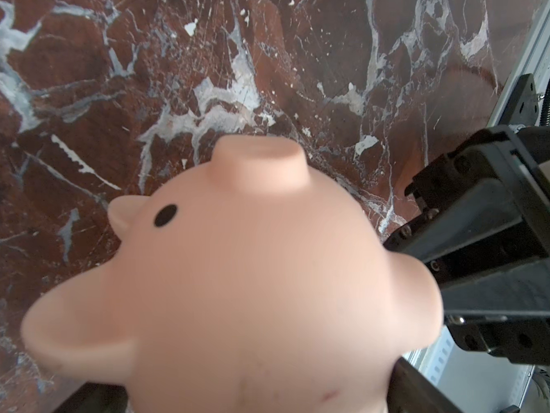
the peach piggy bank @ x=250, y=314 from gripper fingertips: 0.044 metres
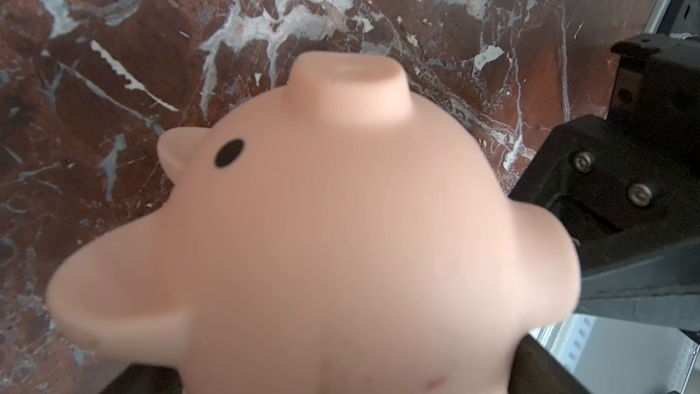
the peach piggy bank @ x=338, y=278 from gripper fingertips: 0.044 metres
